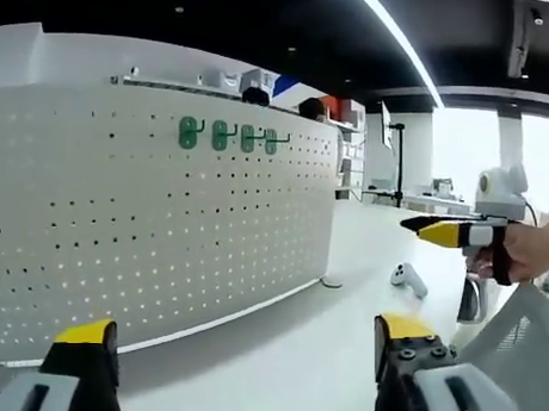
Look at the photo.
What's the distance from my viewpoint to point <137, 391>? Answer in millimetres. 218 mm
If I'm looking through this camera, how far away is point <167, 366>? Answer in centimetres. 27.8 cm
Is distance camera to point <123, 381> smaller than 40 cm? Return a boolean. true
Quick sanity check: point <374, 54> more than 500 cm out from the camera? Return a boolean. false
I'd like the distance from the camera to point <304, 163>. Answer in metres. 0.497 m
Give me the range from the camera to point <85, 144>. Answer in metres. 0.223 m
